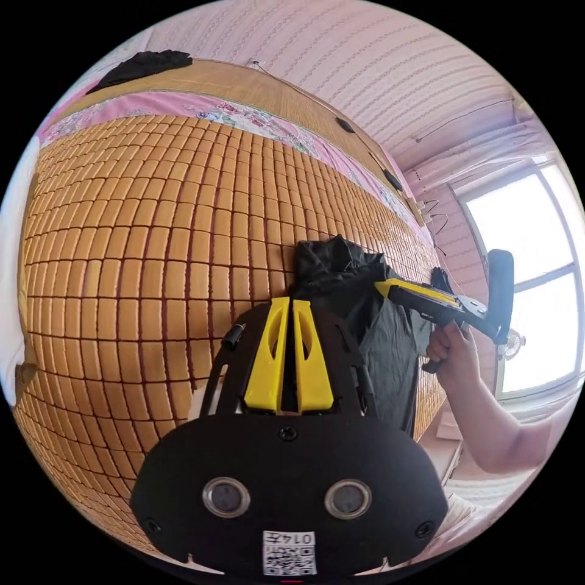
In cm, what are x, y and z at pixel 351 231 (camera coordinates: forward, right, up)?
(42.7, 15.2, 17.5)

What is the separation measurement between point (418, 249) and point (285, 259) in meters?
0.948

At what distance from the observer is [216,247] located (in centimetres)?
22.9

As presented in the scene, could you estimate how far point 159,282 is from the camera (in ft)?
0.578

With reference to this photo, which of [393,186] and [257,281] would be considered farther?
[393,186]

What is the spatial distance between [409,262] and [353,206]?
1.324 feet

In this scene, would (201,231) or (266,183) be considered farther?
(266,183)

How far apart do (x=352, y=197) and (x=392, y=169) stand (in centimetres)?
122.5

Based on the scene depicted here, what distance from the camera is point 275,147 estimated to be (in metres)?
0.354

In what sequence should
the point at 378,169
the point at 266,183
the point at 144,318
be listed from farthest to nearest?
the point at 378,169 → the point at 266,183 → the point at 144,318

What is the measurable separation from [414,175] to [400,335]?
2391 mm

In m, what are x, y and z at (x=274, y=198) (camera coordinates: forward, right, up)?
(0.309, -0.041, 0.197)

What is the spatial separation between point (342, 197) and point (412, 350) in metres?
0.557

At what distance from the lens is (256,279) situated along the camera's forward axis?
10.02 inches

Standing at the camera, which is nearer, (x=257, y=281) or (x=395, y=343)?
(x=257, y=281)

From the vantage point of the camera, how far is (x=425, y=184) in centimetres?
149.2

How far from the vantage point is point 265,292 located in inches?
10.16

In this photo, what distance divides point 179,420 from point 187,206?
0.977 feet

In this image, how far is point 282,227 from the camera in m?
0.303

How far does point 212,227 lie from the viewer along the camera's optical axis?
0.758 feet

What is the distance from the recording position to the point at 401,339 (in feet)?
1.534

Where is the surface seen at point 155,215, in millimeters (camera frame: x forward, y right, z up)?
(182, -201, 118)

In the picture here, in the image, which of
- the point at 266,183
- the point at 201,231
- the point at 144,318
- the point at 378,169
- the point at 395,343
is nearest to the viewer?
the point at 144,318
